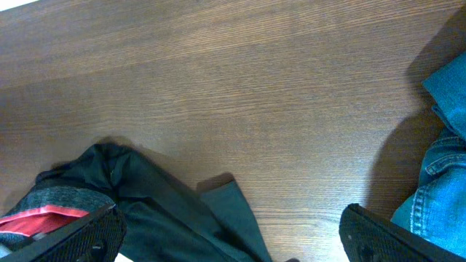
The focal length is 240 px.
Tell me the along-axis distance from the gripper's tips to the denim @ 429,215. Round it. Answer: approximately 12cm
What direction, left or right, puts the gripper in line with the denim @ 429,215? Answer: right
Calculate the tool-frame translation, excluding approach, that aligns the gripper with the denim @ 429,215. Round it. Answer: right: 21cm, down: 12cm
